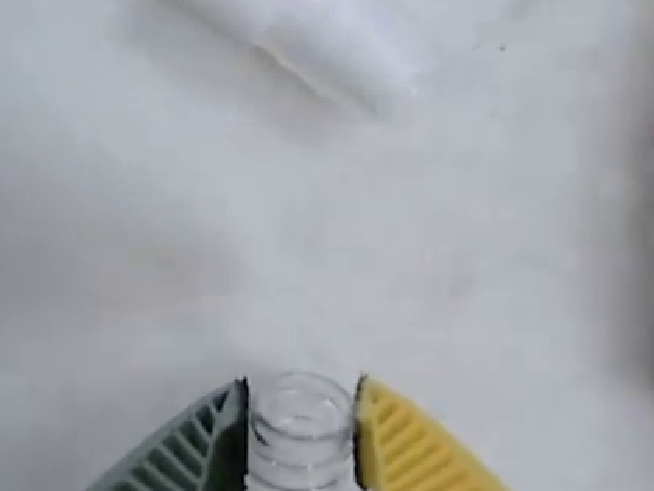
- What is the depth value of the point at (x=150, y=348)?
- 14.6cm.
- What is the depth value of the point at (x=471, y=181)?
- 13.4cm.
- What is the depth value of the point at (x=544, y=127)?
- 13.0cm.
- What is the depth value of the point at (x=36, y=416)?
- 15.2cm.
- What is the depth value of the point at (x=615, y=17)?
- 12.2cm.
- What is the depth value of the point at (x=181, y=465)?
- 10.2cm.
